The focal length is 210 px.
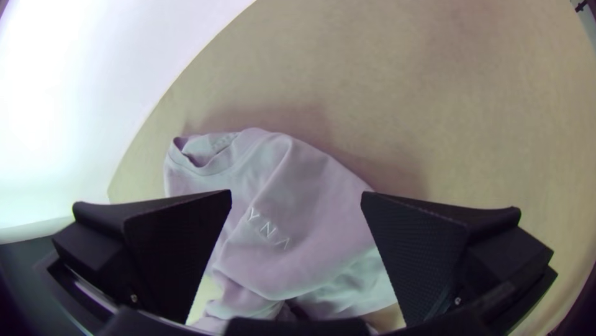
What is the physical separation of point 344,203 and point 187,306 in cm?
12.0

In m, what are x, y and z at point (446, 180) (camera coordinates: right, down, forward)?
(0.122, 0.032, 0.142)

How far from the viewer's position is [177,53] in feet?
0.82

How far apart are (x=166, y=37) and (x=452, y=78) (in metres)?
0.32

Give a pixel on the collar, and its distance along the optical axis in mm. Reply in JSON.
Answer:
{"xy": [218, 165], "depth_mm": 204}

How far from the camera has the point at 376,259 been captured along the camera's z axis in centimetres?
14.2

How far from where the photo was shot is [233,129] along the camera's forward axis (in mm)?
227

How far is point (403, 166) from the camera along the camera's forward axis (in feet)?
0.52

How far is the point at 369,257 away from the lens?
0.467ft

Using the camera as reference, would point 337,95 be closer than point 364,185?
No

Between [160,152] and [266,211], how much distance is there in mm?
256

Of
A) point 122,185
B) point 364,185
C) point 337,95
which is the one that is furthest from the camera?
point 122,185

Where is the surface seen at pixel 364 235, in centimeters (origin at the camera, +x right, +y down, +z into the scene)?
(4.8, 6.6, 13.4)

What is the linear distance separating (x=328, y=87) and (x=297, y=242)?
130 millimetres

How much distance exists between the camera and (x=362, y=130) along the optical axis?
0.17 m

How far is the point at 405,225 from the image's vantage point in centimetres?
6.4

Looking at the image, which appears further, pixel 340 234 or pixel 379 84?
pixel 379 84

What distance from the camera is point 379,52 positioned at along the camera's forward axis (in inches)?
6.26
